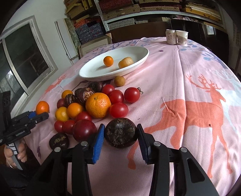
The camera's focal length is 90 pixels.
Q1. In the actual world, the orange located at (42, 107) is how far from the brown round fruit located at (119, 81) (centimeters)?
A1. 20.3 centimeters

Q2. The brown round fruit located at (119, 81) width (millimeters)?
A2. 28 millimeters

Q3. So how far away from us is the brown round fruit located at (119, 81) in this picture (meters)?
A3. 0.214 meters

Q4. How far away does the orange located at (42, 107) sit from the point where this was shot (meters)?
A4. 0.164 meters

